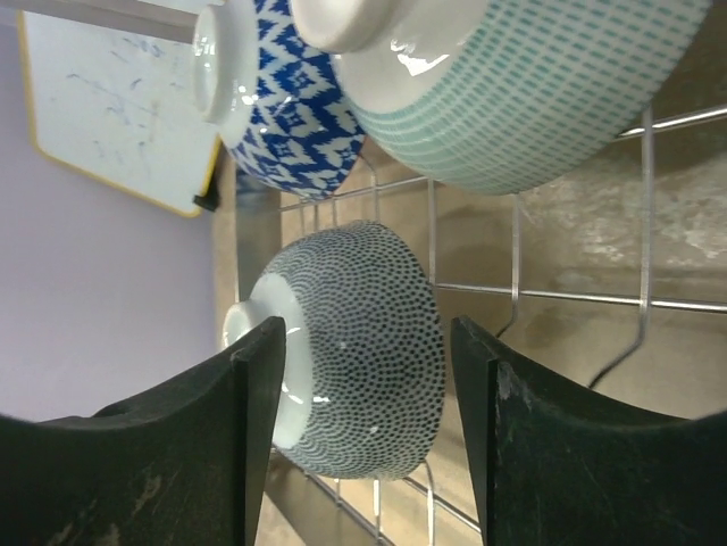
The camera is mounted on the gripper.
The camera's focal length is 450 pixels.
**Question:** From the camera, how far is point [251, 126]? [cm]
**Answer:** It's 19.4 centimetres away.

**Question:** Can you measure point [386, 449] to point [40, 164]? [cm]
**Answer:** I'd say 62.1 centimetres.

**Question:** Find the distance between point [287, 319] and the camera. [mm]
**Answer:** 161 millimetres or so.

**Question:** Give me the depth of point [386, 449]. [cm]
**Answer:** The depth is 15.8 centimetres.

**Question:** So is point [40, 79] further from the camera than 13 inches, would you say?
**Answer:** Yes.

